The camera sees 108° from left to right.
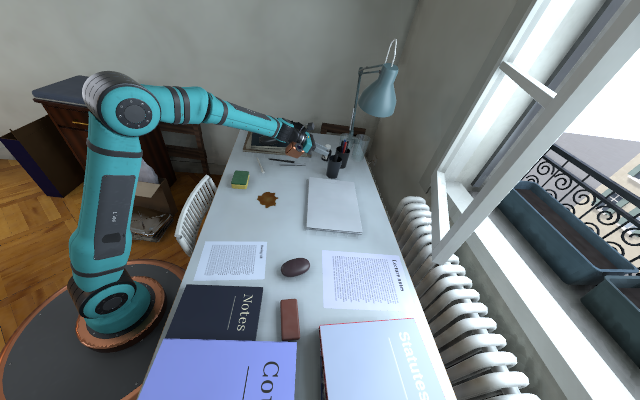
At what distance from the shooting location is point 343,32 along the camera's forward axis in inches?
60.83

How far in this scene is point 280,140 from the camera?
991mm

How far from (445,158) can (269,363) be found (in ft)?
3.268

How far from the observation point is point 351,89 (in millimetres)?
1793

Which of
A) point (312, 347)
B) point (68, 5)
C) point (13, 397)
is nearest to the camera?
point (312, 347)

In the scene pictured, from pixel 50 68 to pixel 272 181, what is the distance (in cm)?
181.2

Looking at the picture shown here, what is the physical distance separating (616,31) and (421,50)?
1.219 m

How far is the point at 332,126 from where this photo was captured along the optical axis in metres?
1.790

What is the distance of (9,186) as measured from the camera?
1.775 metres

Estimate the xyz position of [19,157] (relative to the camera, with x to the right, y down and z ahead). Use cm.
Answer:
(-195.4, -27.6, 153.3)

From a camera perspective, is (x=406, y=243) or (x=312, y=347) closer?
(x=312, y=347)

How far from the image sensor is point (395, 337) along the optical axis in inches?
24.28

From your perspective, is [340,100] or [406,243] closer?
[406,243]

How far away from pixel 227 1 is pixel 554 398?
7.279ft

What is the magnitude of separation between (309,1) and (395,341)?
1.787 metres

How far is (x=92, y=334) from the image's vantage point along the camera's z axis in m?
0.784

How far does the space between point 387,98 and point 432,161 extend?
43.0 centimetres

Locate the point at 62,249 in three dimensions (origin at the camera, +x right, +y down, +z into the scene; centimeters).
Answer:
(-161.7, 31.1, 148.1)

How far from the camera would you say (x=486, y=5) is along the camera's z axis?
94.1cm

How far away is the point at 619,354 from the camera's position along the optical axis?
2.276 ft

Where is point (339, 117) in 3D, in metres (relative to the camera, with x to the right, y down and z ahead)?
(0.160, -0.678, 1.937)

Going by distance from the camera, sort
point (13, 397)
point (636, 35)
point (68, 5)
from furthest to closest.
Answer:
point (68, 5) > point (13, 397) > point (636, 35)

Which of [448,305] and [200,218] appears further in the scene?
[200,218]
